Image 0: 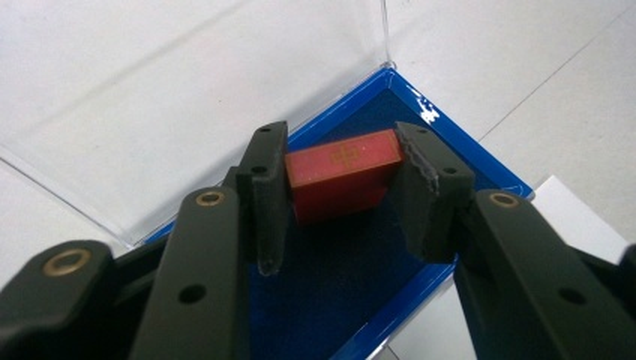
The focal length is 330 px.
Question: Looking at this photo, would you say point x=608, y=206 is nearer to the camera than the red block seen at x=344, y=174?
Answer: no

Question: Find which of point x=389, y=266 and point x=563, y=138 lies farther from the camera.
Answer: point x=563, y=138

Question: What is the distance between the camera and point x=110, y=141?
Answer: 157 mm

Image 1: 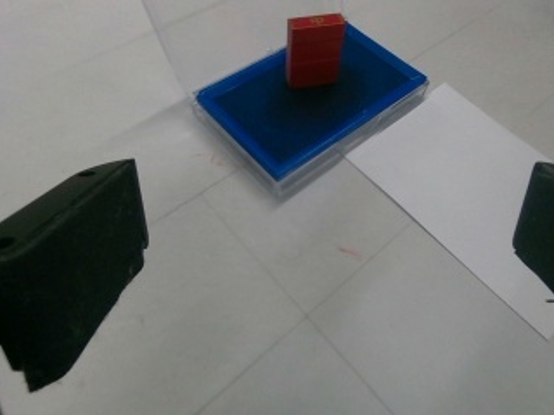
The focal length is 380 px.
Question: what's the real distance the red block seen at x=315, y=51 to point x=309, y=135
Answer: 50 mm

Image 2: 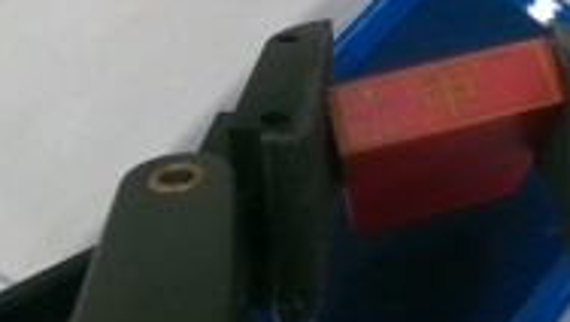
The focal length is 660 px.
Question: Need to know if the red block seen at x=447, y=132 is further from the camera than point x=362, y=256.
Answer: no

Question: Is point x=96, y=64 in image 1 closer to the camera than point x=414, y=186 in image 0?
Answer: no

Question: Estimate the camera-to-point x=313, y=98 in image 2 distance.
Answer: 82 mm

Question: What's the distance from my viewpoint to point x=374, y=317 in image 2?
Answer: 141 mm

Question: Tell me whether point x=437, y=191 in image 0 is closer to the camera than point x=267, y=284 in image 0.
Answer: yes

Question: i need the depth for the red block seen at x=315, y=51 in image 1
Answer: 220 mm

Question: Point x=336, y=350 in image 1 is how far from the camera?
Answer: 173 mm

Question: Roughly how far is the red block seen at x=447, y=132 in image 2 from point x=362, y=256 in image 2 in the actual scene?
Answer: 71 mm

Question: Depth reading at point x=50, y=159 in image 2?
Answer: 185 mm

